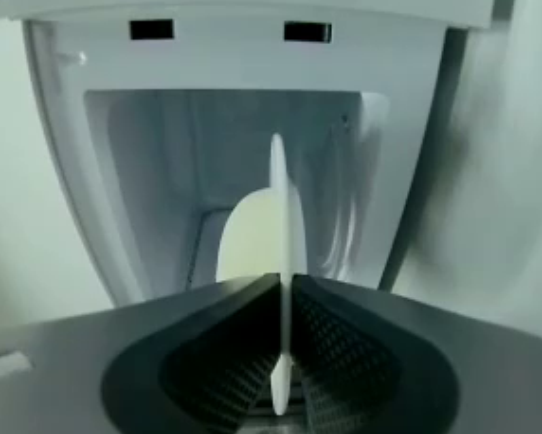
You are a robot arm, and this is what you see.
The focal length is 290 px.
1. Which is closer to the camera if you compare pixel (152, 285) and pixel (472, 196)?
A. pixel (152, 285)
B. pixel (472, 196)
B. pixel (472, 196)
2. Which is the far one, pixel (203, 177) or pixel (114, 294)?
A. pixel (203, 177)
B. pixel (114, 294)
A. pixel (203, 177)
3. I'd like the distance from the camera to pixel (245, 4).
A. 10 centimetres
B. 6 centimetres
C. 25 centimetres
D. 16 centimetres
A. 10 centimetres
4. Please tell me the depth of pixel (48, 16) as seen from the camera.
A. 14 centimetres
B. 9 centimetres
B. 9 centimetres
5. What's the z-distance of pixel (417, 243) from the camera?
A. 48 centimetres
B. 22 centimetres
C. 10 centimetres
B. 22 centimetres
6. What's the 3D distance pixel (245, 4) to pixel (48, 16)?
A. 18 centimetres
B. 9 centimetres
B. 9 centimetres
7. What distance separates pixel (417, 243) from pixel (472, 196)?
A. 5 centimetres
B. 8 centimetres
B. 8 centimetres
